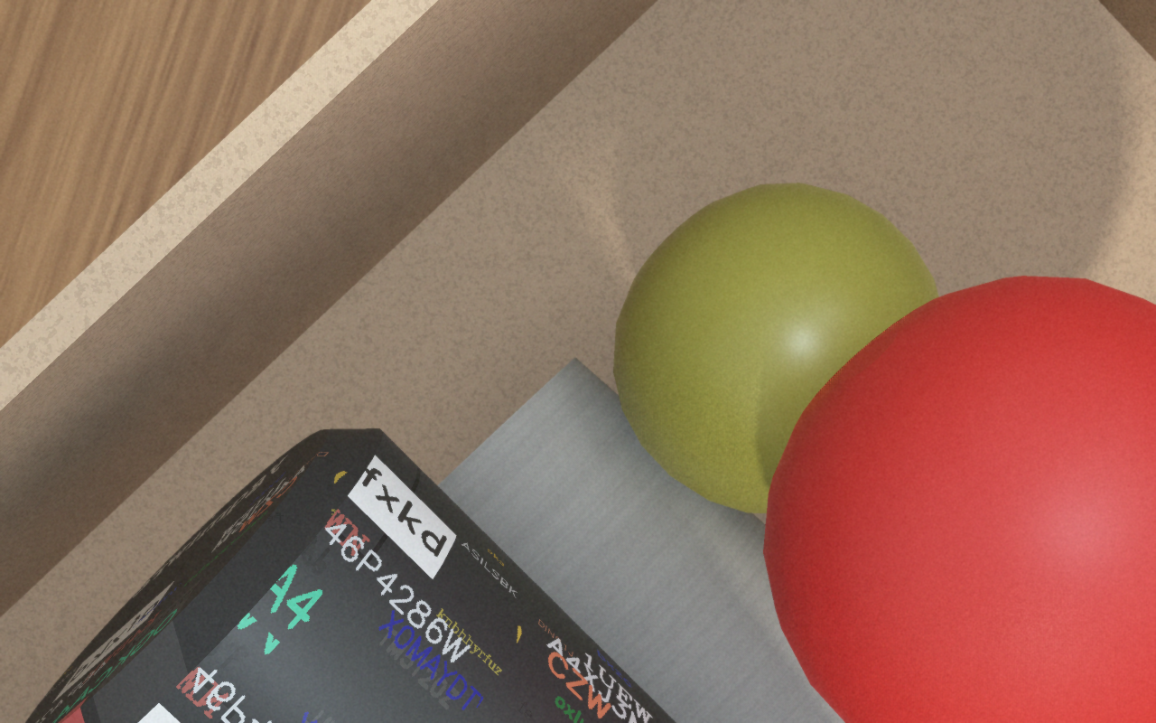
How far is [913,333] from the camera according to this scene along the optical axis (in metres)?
0.287

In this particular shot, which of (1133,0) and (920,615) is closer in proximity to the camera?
(920,615)

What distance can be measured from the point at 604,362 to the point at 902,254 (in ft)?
0.302

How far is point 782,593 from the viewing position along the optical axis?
0.290 meters

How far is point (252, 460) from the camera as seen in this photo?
16.20 inches

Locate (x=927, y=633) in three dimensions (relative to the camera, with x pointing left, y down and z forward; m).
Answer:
(-0.049, 0.038, 0.266)

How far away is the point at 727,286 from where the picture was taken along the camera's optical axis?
1.075 feet

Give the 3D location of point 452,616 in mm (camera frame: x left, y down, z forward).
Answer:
(18, 37, 276)

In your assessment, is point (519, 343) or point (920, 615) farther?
point (519, 343)

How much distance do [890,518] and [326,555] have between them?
0.079m

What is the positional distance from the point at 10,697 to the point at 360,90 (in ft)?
0.697

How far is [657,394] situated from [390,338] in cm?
9.4

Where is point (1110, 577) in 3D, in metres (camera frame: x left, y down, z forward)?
(-0.072, 0.029, 0.258)

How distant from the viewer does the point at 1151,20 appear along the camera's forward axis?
1.301ft

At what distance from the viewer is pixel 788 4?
0.412 metres

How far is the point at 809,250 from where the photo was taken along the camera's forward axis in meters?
0.328

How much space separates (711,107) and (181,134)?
0.115 meters

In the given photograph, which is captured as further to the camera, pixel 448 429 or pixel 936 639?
pixel 448 429

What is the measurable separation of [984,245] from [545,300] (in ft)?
0.314

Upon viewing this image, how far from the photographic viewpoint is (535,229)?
1.351 feet

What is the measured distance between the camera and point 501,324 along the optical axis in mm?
412
